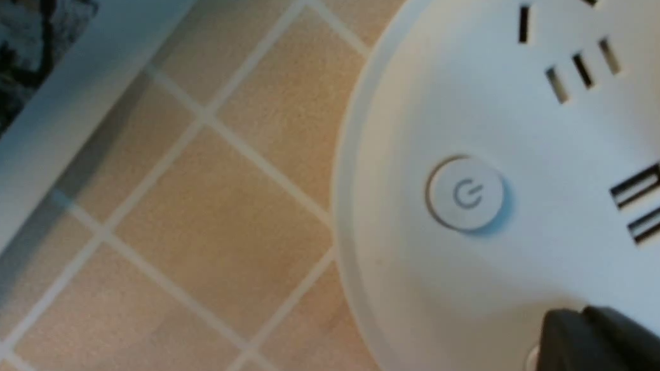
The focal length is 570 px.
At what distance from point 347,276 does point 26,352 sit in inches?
3.37

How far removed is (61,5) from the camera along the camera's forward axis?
0.143m

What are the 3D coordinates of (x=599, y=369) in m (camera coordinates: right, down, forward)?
(0.042, 0.028, 0.086)

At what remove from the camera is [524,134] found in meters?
0.115

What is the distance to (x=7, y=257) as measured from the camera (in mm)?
147

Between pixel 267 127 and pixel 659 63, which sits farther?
pixel 267 127

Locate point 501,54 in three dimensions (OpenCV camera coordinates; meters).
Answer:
(0.034, -0.026, 0.114)

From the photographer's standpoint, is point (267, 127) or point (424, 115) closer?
point (424, 115)

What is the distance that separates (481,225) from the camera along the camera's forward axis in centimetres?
11.5

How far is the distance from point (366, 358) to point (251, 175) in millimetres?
56

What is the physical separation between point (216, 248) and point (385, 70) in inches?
2.47

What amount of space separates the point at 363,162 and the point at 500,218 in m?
0.030

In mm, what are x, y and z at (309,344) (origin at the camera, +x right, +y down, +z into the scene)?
(-5, 41, 148)

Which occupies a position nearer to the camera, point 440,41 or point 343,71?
point 440,41

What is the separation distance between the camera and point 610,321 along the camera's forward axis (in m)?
0.097

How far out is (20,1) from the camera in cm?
14.3

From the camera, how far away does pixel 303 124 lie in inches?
5.71

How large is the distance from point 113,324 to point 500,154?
0.103 m

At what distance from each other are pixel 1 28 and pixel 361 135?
0.299 ft

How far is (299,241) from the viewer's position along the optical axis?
14.6cm

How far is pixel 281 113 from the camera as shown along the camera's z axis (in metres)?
0.145
